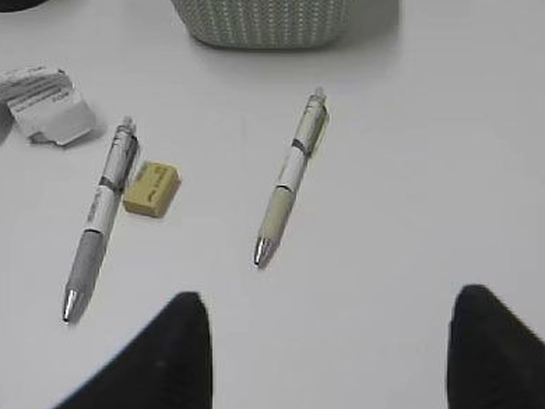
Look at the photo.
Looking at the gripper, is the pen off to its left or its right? left
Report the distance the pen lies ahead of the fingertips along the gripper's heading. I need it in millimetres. approximately 287 millimeters
